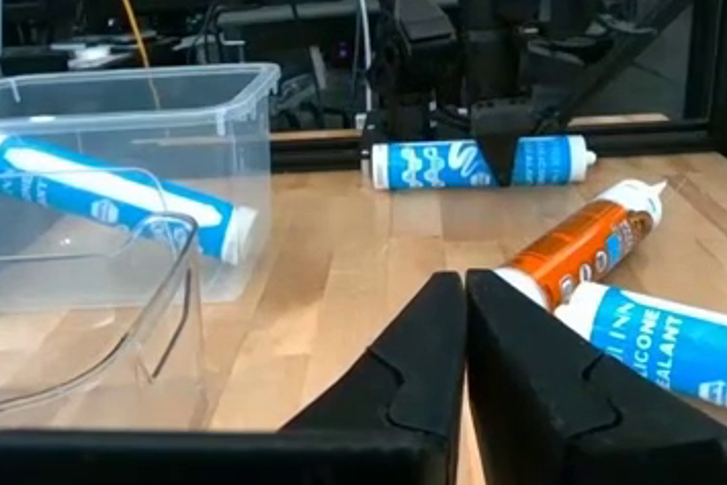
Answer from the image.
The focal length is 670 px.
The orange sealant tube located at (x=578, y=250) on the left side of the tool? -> no
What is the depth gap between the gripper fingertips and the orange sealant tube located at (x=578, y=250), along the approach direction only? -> 32.4cm in the pointing direction.
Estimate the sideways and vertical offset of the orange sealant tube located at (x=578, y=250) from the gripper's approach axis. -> Move 10.9cm to the right and 14.6cm down.
